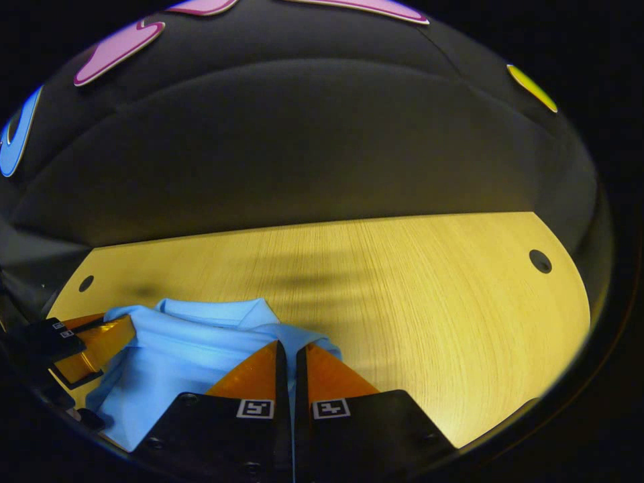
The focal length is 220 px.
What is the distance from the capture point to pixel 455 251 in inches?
9.51

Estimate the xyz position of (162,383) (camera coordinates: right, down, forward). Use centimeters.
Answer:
(-14.6, 15.7, 11.9)

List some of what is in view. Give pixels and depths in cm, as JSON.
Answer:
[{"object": "shirt", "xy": [174, 363], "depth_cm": 13.5}, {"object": "collar", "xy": [221, 311], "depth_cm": 19.9}, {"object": "black cloth wall", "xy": [288, 154], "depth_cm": 20.8}]

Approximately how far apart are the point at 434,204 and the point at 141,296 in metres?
0.455

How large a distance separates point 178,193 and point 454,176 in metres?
0.364

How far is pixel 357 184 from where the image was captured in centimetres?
25.3

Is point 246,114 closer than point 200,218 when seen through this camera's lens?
Yes

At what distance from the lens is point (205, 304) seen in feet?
0.670

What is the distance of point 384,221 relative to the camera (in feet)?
1.009

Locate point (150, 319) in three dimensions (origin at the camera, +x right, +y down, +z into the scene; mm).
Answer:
(-161, 86, 145)

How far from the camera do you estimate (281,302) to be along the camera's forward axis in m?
0.216

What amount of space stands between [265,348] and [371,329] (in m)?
0.105

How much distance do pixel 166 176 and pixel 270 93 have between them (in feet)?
0.545

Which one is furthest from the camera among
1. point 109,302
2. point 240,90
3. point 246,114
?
point 109,302

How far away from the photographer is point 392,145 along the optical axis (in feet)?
0.668

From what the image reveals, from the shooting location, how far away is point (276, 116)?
0.168 m

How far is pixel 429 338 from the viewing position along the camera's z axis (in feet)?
0.537

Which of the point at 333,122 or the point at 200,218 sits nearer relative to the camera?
the point at 333,122
